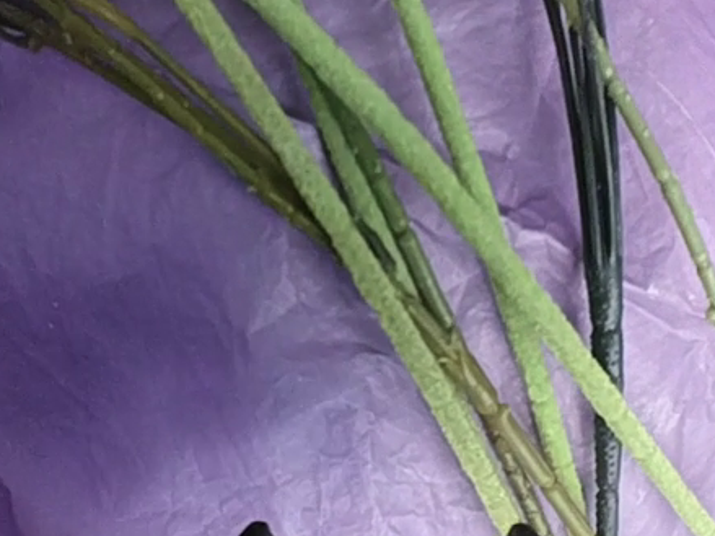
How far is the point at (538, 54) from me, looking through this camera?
Looks like 13.7 cm.
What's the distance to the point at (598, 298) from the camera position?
12.7 cm, roughly.
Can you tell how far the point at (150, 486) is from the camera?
About 12.9 cm from the camera.
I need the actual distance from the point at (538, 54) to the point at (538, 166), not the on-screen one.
I'd say 3.2 cm.
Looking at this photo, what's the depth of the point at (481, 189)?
12.4 cm or so.
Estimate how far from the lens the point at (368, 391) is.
About 13.1 cm.
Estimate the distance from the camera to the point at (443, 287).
Approximately 13.6 cm.
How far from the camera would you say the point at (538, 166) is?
The point at (538, 166) sits about 13.8 cm away.
